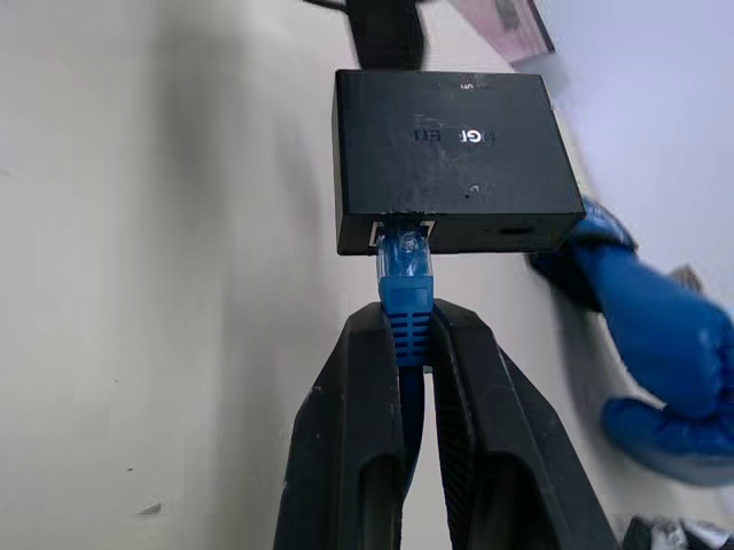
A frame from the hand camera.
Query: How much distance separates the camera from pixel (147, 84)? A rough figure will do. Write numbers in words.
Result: one hundred eighty-six millimetres
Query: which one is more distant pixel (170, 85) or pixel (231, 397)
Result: pixel (170, 85)
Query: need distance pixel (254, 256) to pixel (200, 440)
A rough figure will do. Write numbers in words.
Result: seventy-five millimetres
